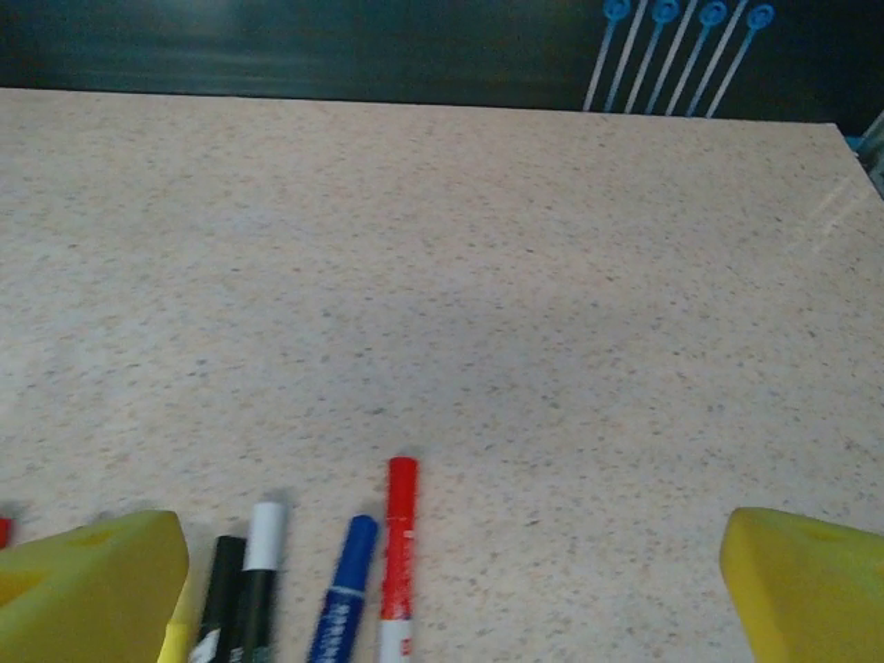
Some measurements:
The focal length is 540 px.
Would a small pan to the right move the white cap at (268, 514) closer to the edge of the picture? Yes.
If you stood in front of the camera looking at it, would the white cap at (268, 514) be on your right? Yes.
